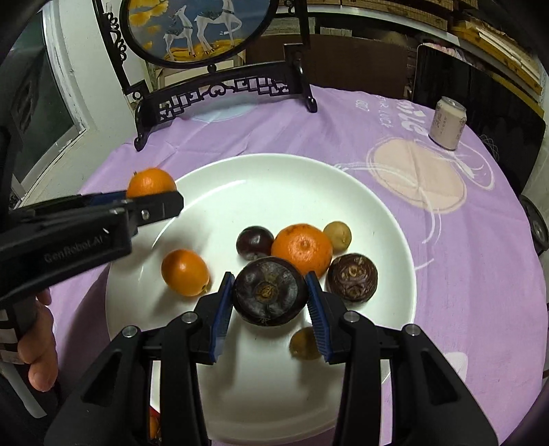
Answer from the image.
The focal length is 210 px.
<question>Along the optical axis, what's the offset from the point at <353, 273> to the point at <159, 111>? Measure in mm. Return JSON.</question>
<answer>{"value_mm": 244}</answer>
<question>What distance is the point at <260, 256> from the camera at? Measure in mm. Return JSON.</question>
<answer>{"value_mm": 163}</answer>
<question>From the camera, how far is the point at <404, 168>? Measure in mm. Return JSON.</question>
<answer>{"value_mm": 241}</answer>
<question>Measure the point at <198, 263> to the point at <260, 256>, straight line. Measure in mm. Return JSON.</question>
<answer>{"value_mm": 48}</answer>
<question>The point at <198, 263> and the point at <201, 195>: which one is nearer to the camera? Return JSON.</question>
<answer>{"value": "point at <198, 263>"}</answer>
